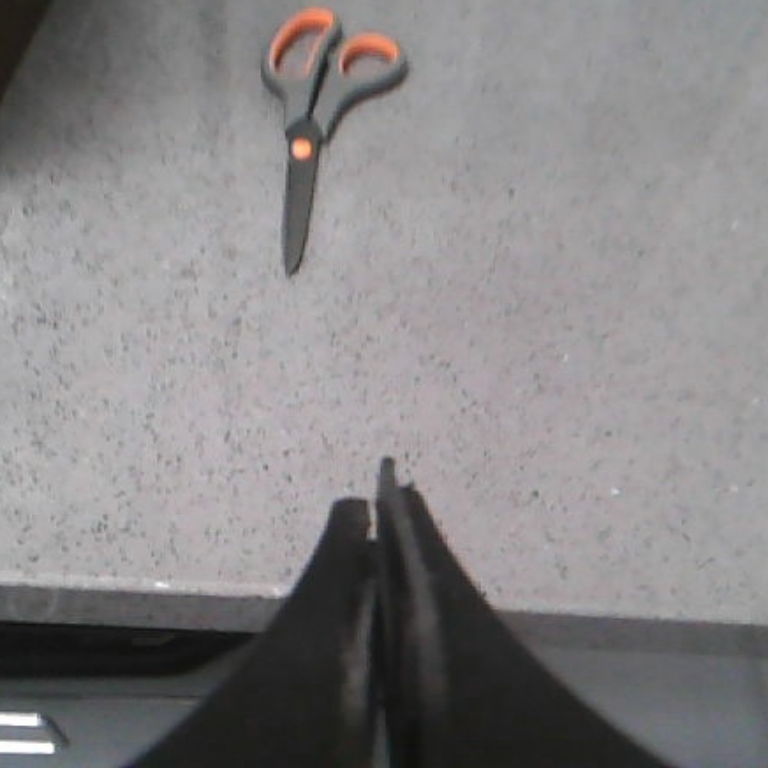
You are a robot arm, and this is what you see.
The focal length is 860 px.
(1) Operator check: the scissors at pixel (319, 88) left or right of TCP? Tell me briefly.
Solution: Left, I think.
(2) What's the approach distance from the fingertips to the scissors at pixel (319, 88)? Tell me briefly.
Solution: About 38.5 cm, forward only.
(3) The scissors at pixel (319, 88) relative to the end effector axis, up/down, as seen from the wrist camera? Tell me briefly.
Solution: 2.6 cm up in the tool frame.
